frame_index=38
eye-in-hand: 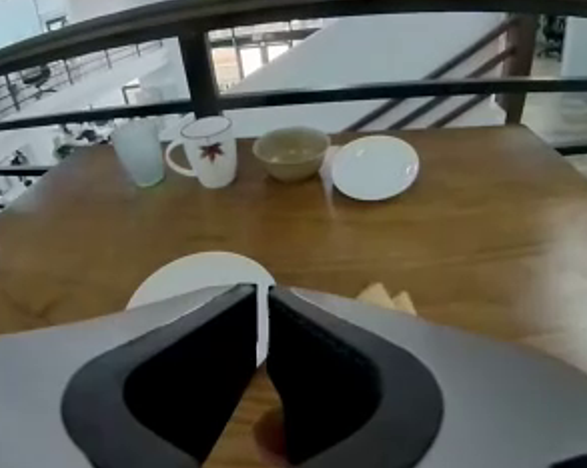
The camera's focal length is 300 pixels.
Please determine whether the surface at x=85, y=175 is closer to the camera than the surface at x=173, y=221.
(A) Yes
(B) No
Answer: B
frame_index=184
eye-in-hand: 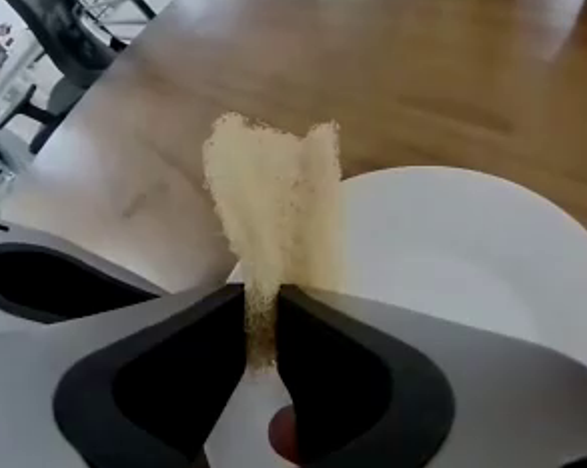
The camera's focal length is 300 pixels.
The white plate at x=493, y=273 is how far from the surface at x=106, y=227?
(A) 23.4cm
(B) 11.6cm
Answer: A
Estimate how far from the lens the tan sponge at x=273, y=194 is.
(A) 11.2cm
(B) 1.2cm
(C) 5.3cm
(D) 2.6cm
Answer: A
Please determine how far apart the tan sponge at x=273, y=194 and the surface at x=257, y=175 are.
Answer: 1.0cm
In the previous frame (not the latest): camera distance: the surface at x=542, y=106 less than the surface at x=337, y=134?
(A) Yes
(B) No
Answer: B
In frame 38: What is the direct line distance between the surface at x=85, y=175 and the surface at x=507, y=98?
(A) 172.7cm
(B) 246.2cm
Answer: B
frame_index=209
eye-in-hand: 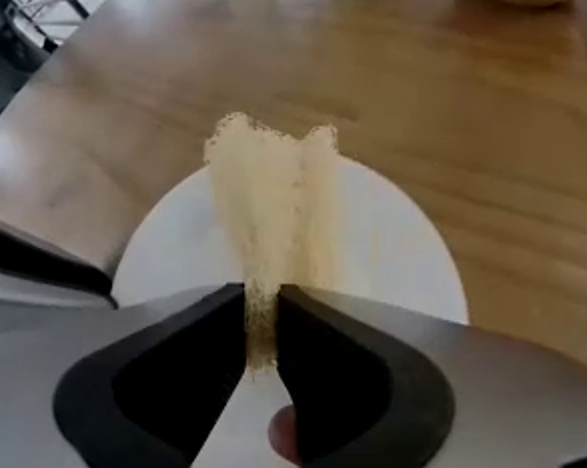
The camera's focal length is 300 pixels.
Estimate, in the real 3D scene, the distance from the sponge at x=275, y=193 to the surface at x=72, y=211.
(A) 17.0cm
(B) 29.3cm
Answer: A
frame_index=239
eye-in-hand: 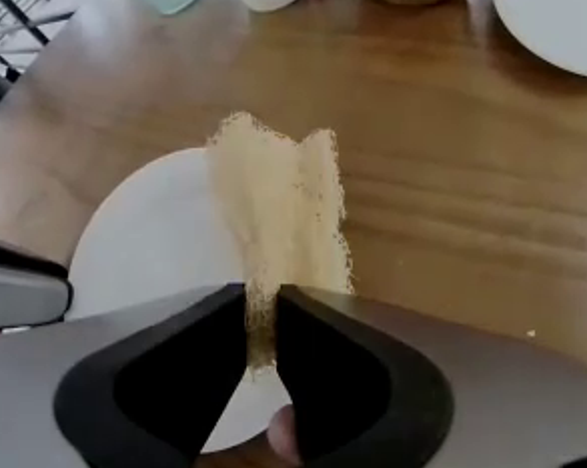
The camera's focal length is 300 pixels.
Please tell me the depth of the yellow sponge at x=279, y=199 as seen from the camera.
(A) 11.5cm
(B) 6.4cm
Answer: A
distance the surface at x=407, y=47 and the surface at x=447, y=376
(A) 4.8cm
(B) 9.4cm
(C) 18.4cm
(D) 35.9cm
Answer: C
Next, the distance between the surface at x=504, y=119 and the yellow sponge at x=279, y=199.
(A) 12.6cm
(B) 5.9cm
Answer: A
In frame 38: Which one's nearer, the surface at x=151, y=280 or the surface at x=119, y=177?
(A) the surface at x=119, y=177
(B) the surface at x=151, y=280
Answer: B
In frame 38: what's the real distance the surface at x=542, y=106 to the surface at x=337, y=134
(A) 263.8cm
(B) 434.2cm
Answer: A
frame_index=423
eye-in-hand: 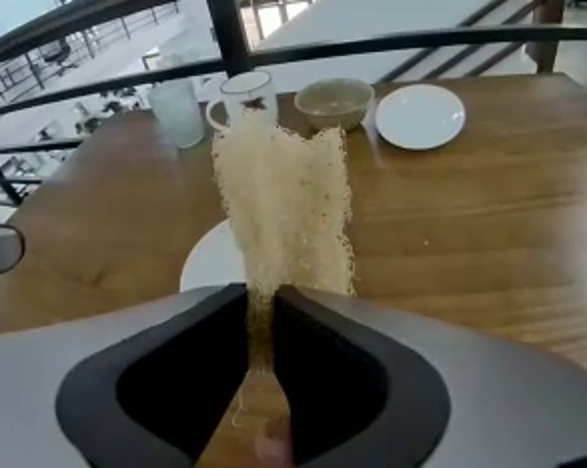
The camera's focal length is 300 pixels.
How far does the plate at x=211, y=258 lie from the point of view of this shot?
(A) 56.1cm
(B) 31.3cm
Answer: B
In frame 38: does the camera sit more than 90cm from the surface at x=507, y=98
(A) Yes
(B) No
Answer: A
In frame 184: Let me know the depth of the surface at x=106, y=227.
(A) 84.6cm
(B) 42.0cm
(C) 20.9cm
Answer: C
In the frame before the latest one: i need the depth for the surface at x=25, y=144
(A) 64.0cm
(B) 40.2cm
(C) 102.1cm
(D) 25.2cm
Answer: D
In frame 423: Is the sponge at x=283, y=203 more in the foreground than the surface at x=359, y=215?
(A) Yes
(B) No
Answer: A
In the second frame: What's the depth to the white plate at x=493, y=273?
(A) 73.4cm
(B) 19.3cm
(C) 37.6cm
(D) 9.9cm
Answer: D
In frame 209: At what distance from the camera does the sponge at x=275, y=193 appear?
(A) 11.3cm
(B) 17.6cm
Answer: A
